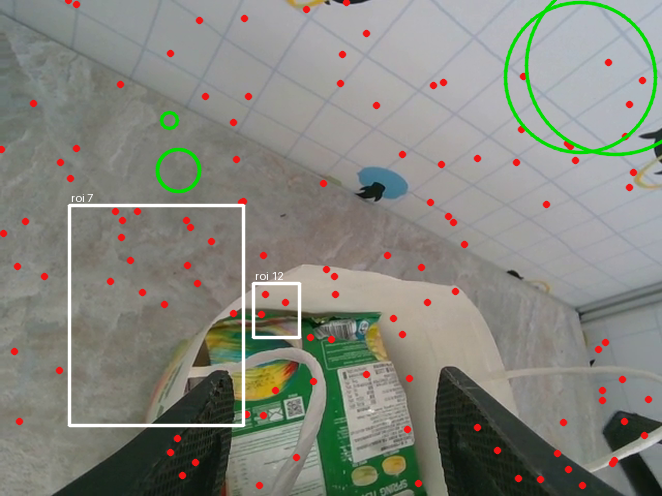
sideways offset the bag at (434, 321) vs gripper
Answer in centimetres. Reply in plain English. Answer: 7.2 cm right, roughly.
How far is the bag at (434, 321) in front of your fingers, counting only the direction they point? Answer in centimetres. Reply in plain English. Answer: The bag at (434, 321): 16.1 cm.
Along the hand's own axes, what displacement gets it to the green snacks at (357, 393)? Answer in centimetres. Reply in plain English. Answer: Roughly 1.7 cm right, 13.9 cm down and 12.9 cm forward.
